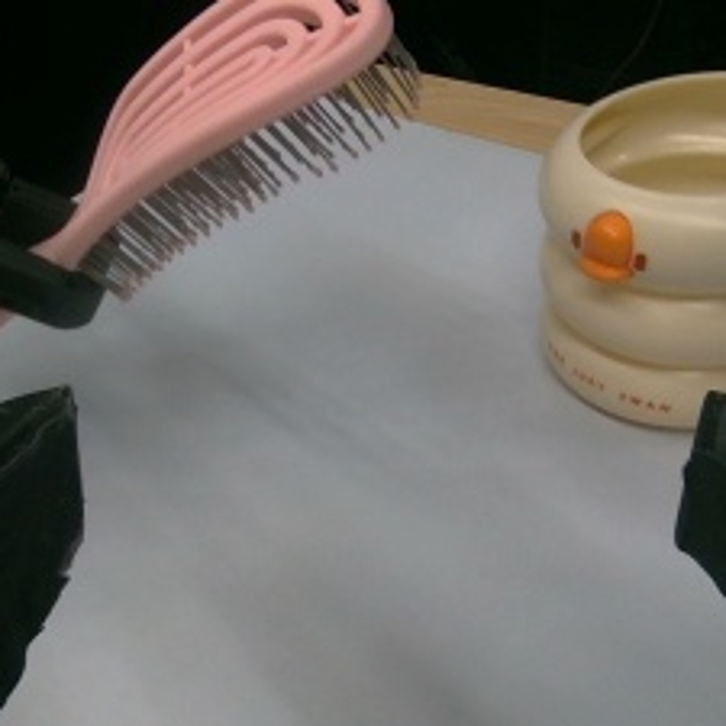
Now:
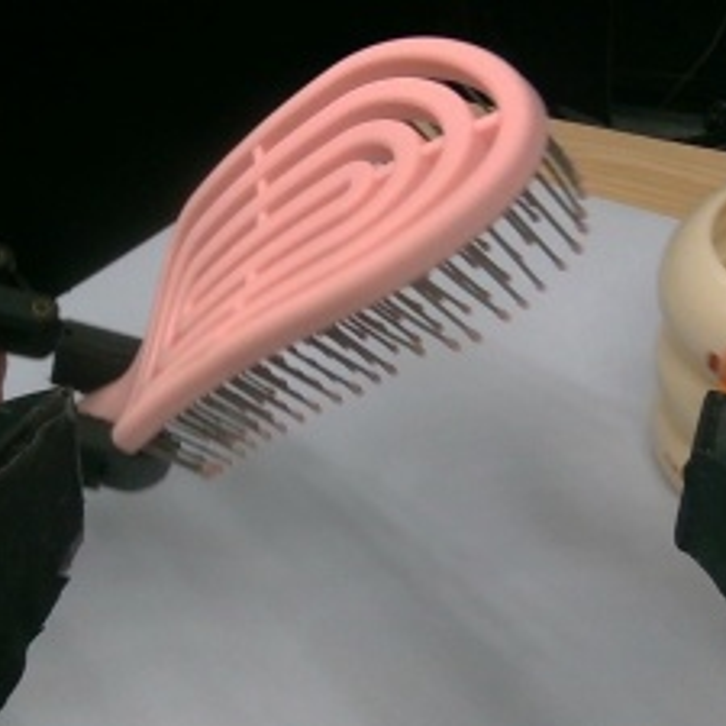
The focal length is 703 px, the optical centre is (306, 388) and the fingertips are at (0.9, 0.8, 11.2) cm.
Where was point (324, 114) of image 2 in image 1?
[239, 16]
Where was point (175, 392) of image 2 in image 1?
[109, 204]
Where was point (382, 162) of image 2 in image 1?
[279, 47]
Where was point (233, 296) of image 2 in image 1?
[160, 142]
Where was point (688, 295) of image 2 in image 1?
[559, 188]
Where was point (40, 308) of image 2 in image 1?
out of view
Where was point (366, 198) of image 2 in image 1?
[265, 68]
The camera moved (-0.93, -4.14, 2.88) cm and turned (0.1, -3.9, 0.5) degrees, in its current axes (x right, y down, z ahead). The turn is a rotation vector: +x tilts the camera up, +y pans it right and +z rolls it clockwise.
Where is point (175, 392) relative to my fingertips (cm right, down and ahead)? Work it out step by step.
In image 1: (109, 204)
Lens distortion: small
Corrected for the turn = (109, 204) rotated by (-0.1, 3.9, -0.5) degrees = (158, 210)
Parallax in y = 210 − 392 = -182 px
Pixels from centre = 210 − 388 = -178 px
Depth = (focal length × move down − pixels from centre × move ahead) / parallax = (703 × (-4.14) − (-178) × 2.88) / (-182) = (-2910.42 − (-512.64)) / (-182) = -2397.78 / (-182) = 13.2 cm
Right of the camera = (x − centre x) × depth / focal length = (175 − 306) × 13.2 / 703 = -2.5 cm
Down from the camera = (y − centre y) × depth / focal length = (392 − 388) × 13.2 / 703 = 0.1 cm
From the fingertips = (right, down, depth) − fingertips = (-2.5, 0.1, 13.2) − (0.9, 0.8, 11.2) = (-3.4, -0.7, 2.0) cm
Would the fingertips close on that exact spot? no
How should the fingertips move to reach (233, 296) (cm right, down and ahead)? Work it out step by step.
In image 1: (160, 142)
Lens distortion: small
Corrected for the turn = (160, 142) rotated by (-0.1, 3.9, -0.5) degrees = (207, 147)
Parallax in y = 147 − 296 = -149 px
Pixels from centre = 147 − 388 = -241 px
Depth = (focal length × move down − pixels from centre × move ahead) / parallax = (703 × (-4.14) − (-241) × 2.88) / (-149) = (-2910.42 − (-694.08)) / (-149) = -2216.34 / (-149) = 14.9 cm
Right of the camera = (x − centre x) × depth / focal length = (233 − 306) × 14.9 / 703 = -1.5 cm
Down from the camera = (y − centre y) × depth / focal length = (296 − 388) × 14.9 / 703 = -1.9 cm
From the fingertips = (right, down, depth) − fingertips = (-1.5, -1.9, 14.9) − (0.9, 0.8, 11.2) = (-2.4, -2.7, 3.7) cm
Would the fingertips close on that exact spot? no
